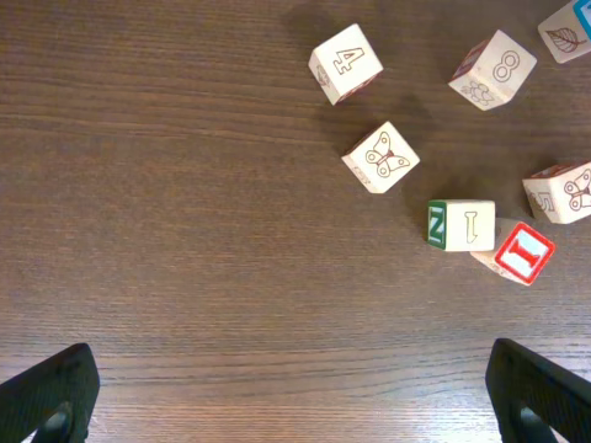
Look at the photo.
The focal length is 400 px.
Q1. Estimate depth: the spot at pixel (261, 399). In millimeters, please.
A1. 270 mm

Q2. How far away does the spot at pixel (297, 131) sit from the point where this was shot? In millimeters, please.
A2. 258 mm

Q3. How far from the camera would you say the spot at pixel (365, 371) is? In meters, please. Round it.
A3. 0.27 m

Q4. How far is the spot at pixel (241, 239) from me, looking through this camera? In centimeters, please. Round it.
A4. 26 cm

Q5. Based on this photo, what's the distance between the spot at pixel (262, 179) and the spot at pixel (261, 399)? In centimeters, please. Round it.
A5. 15 cm

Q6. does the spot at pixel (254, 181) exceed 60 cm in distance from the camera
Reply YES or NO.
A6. NO

